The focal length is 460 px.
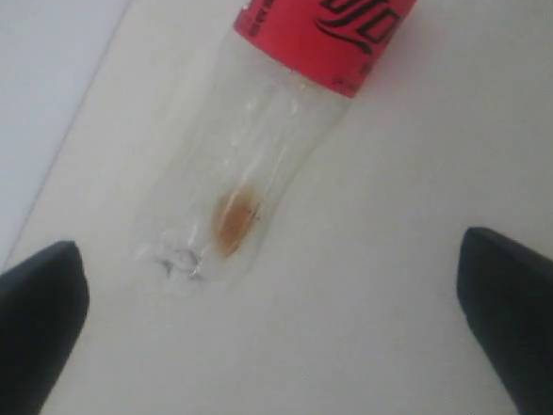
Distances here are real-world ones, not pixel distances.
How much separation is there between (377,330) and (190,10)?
209mm

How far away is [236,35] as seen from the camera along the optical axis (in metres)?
0.258

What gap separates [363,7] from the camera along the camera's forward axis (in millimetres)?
181

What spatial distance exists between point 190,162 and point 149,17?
0.318 feet

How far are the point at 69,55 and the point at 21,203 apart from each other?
12.0cm

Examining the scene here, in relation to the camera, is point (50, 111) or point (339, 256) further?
point (50, 111)

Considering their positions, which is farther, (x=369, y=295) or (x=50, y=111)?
(x=50, y=111)

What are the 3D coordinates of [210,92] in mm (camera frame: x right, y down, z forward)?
(-39, -68, 269)

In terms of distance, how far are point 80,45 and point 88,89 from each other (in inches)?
1.15

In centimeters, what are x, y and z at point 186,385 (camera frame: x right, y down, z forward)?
(-5.6, 11.0, 29.6)

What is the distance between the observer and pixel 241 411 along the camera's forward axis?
0.914 feet

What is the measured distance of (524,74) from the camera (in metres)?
0.198

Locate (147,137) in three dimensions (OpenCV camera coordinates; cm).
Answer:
(-8.3, -4.5, 29.4)

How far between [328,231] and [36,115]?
22.6 cm

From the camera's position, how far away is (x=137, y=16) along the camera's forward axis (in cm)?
29.0

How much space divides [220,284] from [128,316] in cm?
7.9

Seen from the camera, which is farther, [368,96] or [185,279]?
[185,279]

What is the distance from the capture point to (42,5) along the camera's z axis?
31.1cm

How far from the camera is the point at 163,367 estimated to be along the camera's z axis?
0.303 meters

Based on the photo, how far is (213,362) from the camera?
0.937 feet

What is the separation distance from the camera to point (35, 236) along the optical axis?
1.155 feet
